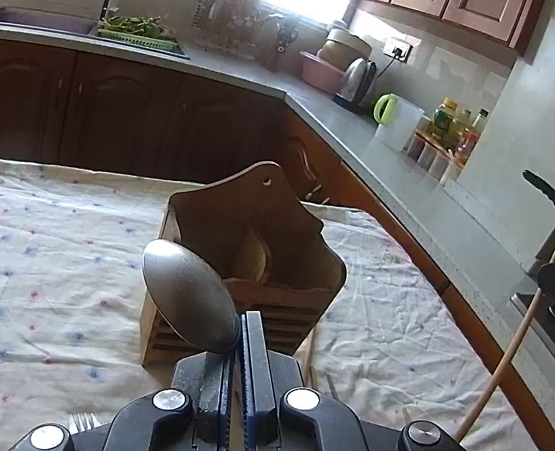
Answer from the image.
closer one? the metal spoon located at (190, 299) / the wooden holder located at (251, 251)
metal spoon
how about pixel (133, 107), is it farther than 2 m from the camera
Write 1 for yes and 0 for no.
0
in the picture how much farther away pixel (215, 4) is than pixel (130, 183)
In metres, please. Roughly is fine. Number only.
0.86
